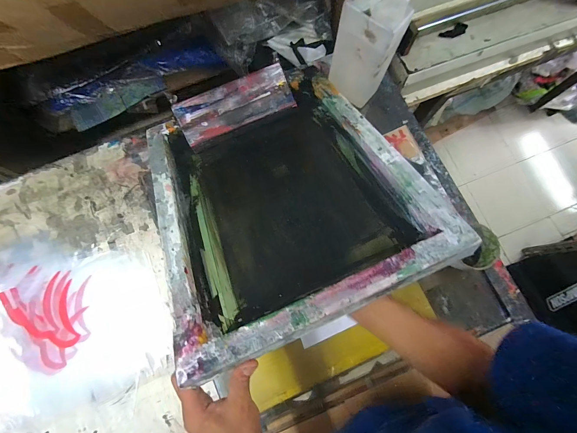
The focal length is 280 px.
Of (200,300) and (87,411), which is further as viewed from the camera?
(87,411)

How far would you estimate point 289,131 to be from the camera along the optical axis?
1.679 feet

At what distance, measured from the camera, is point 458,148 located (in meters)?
1.30

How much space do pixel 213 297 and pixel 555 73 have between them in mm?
1586

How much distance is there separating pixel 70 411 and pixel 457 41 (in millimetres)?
1054

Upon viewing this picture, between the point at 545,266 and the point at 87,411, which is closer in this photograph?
the point at 87,411

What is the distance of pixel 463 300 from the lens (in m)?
0.51

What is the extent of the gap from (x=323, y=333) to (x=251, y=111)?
0.44 meters

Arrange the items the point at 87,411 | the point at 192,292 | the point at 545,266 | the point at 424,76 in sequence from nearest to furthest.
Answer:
1. the point at 192,292
2. the point at 87,411
3. the point at 424,76
4. the point at 545,266

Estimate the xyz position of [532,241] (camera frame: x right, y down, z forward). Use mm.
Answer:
(1088, 111, 1235)

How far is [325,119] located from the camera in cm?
51.6

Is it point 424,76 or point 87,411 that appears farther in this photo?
point 424,76

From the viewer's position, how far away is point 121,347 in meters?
0.50

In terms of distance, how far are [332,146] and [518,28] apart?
1.785ft

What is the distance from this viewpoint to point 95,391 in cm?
48.3

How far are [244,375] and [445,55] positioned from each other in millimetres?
727

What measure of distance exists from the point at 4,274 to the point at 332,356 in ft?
2.11

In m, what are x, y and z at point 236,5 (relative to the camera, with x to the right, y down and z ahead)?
(-0.122, -0.493, 0.649)

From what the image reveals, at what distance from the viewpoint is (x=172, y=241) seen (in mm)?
376

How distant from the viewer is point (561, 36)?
0.66m

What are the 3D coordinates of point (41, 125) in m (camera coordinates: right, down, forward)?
(-0.638, -0.236, 0.717)

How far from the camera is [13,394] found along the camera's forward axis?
0.47m

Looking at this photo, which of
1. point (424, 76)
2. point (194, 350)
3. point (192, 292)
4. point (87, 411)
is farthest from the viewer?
point (424, 76)
